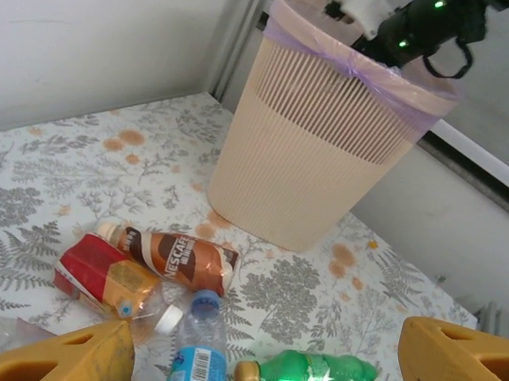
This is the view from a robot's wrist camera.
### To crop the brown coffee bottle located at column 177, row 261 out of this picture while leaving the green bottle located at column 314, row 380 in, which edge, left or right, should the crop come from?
Left

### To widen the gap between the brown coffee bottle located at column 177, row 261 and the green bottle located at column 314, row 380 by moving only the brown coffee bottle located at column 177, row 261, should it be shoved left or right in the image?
Left

